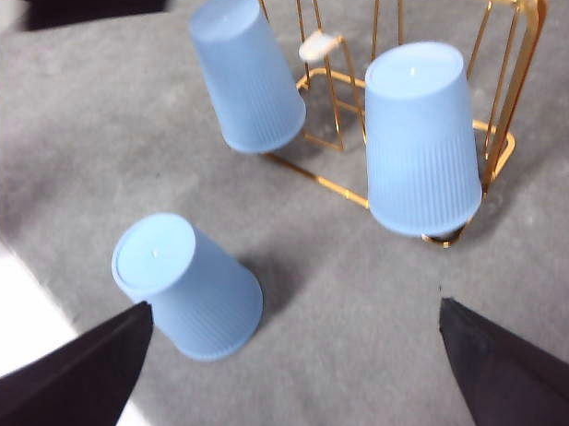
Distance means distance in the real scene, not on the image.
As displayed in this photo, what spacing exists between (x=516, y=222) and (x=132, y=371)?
31.7 cm

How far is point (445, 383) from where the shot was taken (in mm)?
284

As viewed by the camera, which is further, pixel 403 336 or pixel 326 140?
pixel 326 140

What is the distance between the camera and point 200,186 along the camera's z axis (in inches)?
16.87

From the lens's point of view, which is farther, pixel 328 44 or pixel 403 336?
pixel 403 336

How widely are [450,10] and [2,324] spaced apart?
1.885ft

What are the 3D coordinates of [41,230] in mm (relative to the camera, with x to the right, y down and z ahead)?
(-255, 19, 446)

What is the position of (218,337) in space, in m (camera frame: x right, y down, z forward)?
(-0.049, 0.091, 0.306)

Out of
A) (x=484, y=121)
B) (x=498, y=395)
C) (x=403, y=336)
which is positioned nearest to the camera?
(x=498, y=395)

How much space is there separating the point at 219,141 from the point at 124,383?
0.371 meters

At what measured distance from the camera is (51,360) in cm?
8.9

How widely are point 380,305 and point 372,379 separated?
5.5cm

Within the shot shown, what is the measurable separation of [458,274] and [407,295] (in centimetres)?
4.3

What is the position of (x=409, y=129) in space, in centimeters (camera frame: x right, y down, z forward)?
(7.3, -4.9, 24.2)

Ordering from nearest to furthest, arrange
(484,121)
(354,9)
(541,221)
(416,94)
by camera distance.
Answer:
1. (416,94)
2. (541,221)
3. (484,121)
4. (354,9)

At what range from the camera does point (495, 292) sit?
306 mm

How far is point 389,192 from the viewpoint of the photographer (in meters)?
0.281

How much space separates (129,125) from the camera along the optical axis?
0.504 metres

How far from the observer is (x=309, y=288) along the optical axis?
13.48 inches

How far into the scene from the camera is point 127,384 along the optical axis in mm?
109

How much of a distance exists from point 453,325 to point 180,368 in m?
0.274

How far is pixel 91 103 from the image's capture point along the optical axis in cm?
54.3

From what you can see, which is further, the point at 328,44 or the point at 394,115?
the point at 328,44
